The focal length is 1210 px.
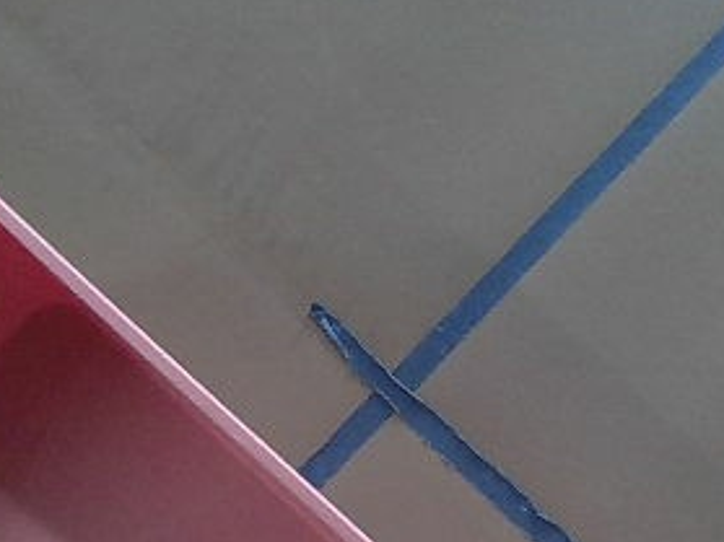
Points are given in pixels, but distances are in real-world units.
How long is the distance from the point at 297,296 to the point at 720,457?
0.150m

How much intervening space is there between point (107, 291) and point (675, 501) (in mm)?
197

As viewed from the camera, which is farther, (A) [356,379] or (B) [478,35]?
(B) [478,35]

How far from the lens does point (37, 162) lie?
42.1cm

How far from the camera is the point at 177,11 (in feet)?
1.416

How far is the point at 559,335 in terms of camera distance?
397mm

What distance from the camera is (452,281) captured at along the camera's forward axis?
0.404 m

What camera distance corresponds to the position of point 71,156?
1.381 feet

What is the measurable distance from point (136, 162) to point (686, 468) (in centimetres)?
20.8

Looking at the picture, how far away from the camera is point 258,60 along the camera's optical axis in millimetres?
426

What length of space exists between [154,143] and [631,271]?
16.5 centimetres

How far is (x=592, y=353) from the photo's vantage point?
39.5 cm

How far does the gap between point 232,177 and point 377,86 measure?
0.190ft

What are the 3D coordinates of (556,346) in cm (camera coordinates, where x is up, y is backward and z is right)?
(-2.5, -39.6, 6.4)

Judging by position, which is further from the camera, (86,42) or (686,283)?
(86,42)

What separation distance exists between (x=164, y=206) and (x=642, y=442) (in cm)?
17.6

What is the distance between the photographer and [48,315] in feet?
1.323

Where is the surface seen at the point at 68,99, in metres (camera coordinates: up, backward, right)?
(0.056, -0.426, -0.096)

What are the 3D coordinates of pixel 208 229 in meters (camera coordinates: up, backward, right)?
(0.013, -0.413, -0.050)

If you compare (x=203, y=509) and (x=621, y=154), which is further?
(x=621, y=154)

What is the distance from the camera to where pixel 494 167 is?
412 millimetres
